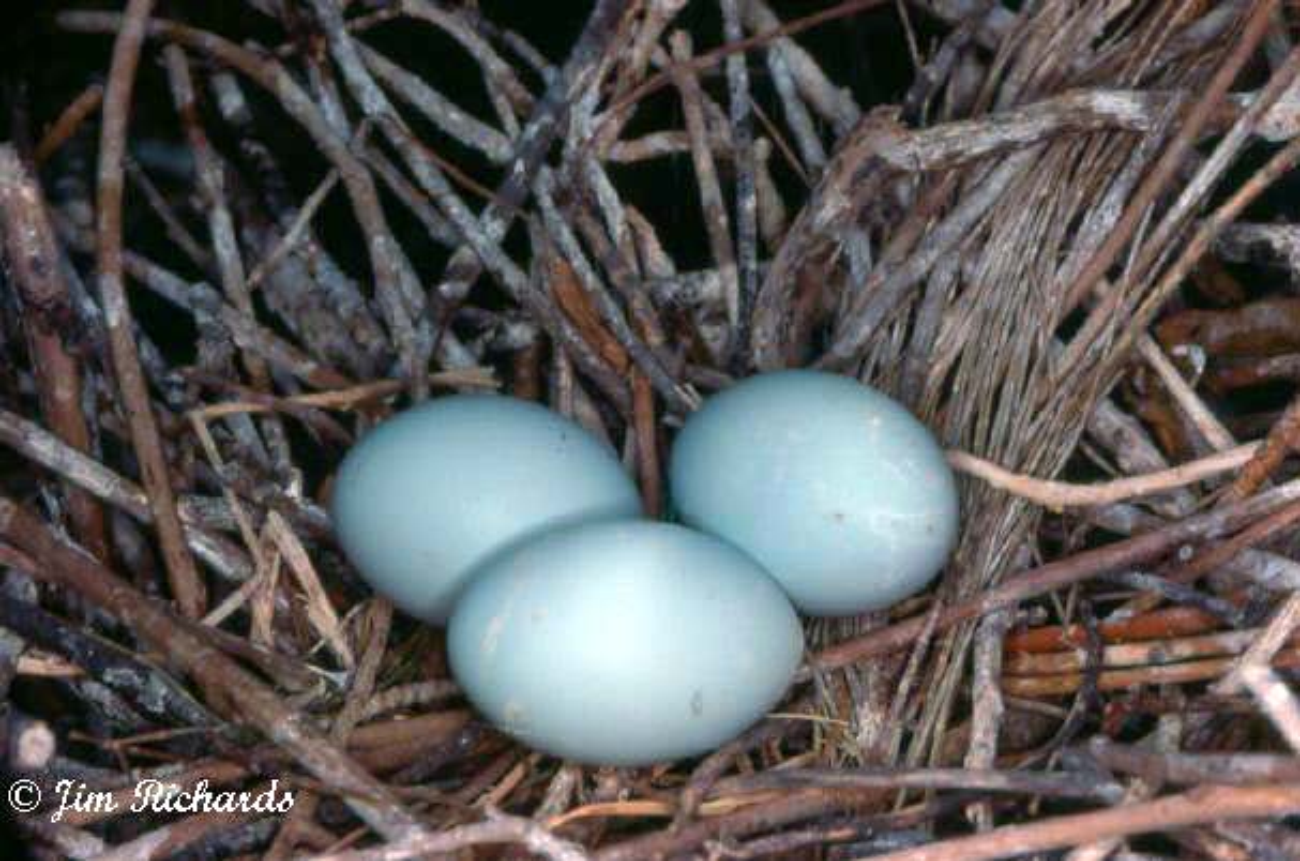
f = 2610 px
the dry stick at [223, 230] z distance from camera: 13.8in
measured depth of the twig at [1101, 491]: 12.8in
the egg at [624, 641] distance from viewpoint: 11.8in
camera range to the point at [221, 345]: 13.6in
distance from camera to the point at [733, 699]: 12.0in
real distance the twig at [1101, 491] to the egg at [624, 641]: 2.6in
depth reading for the point at [1127, 208]: 13.5in
